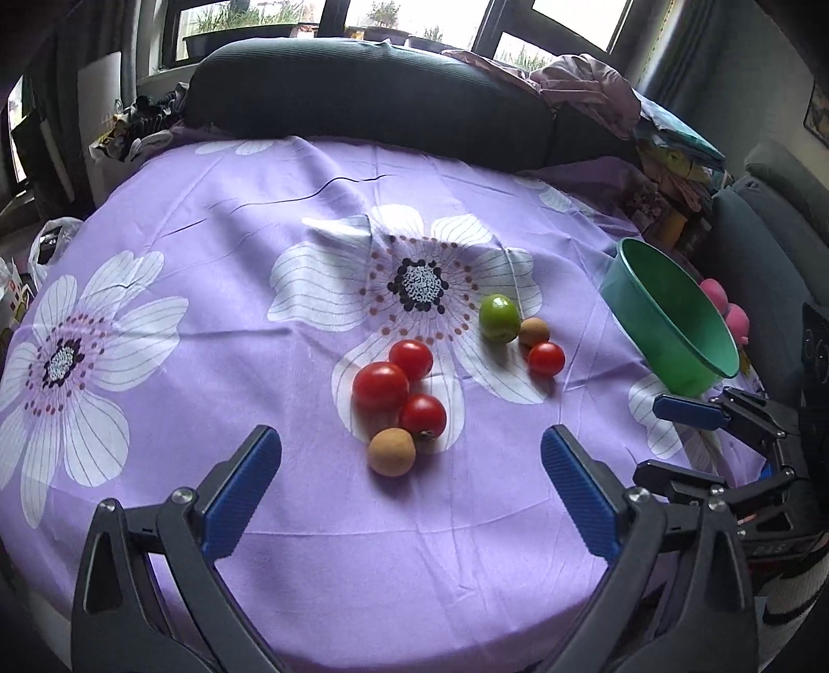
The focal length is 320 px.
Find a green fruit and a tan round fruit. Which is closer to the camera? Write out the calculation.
Green fruit: pixel (499, 316), depth ≈ 22.8 cm
Tan round fruit: pixel (392, 452), depth ≈ 15.0 cm
Compare the depths: 15.0 < 22.8
Closer: tan round fruit
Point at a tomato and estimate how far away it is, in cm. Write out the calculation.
Location: (413, 356)
Endpoints: (397, 342), (428, 372)
Size in the image = √((428 - 397)² + (372 - 342)²) = 43 px
True size ≈ 2.7 cm
Distance from the camera = focal length × true size / size in the image = 320 × 2.7 / 43 = 20.1 cm
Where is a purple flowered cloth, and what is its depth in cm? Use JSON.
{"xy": [228, 290], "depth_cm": 19.9}
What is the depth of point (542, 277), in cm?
28.2
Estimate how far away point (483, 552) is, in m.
0.133
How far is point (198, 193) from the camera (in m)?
0.271
